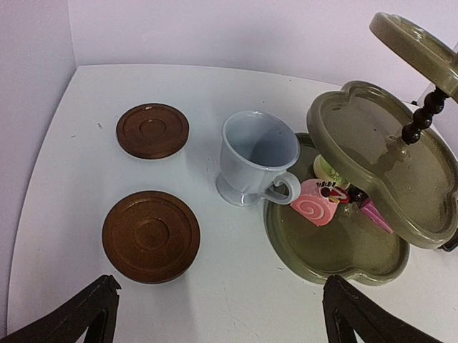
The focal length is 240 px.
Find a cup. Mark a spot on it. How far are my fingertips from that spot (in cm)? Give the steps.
Where the fingertips would meet: at (221, 292), depth ≈ 9.3 cm
Cup: at (260, 146), depth ≈ 30.3 cm
Ahead = object depth - fingertip depth = 30.3 - 9.3 = 21.0 cm
Right of the fingertips ≈ 4.8 cm
Down from the fingertips ≈ -7.9 cm
Distance = √(ahead² + right² + down²) = √(21.0² + 4.8² + (-7.9)²) = 22.9 cm
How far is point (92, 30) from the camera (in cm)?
39.6
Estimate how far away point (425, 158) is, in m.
0.238
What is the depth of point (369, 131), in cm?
24.1
